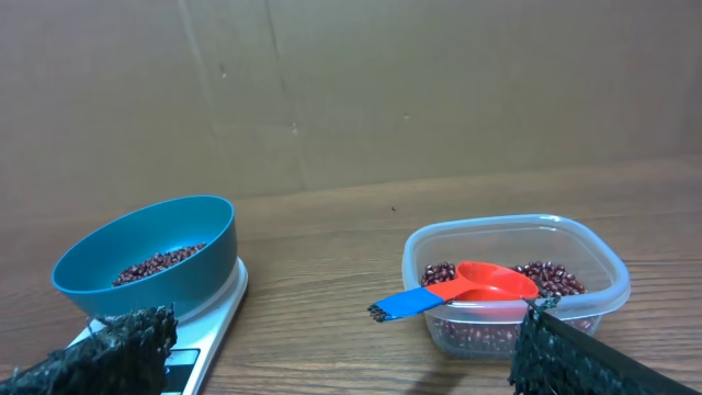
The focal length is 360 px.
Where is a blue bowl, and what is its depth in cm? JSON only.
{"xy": [187, 221], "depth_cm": 42.6}
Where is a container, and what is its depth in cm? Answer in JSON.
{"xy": [474, 327], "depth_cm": 25.7}
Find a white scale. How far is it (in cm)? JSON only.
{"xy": [203, 324], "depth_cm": 34.0}
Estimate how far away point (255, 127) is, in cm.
61.9
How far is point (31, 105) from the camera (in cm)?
64.7
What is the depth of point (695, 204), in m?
0.432
